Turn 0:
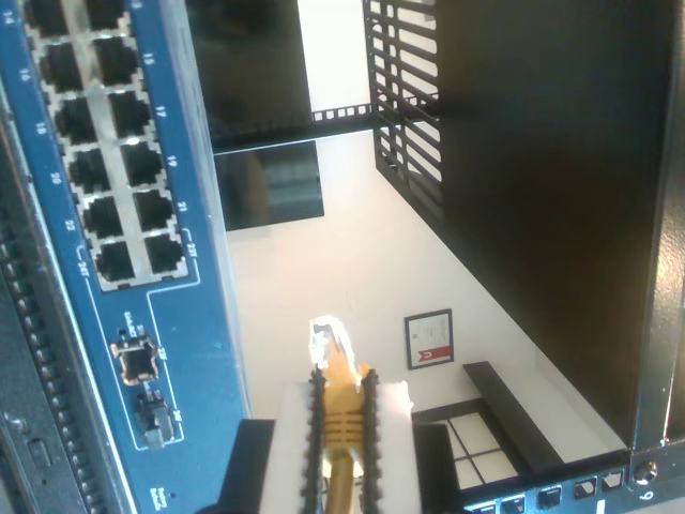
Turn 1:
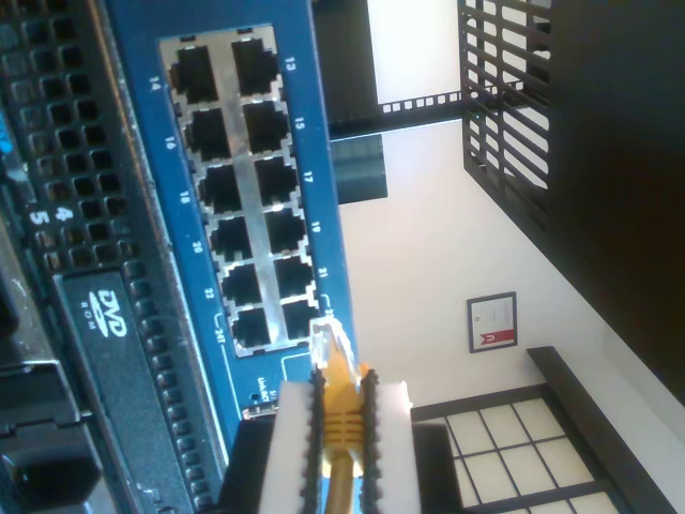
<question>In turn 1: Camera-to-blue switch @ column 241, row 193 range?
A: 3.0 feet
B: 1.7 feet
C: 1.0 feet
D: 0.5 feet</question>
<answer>D</answer>
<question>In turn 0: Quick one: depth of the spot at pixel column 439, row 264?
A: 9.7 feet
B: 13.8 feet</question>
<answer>B</answer>
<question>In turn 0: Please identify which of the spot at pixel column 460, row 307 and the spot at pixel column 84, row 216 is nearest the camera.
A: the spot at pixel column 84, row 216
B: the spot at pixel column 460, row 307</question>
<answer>A</answer>
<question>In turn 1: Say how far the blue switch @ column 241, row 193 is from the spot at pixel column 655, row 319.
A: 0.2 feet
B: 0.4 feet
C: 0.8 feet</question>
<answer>C</answer>
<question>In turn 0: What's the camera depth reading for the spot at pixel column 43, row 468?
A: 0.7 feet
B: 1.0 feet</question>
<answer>A</answer>
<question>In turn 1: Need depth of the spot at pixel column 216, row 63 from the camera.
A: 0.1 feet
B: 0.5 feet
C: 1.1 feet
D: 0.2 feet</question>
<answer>B</answer>
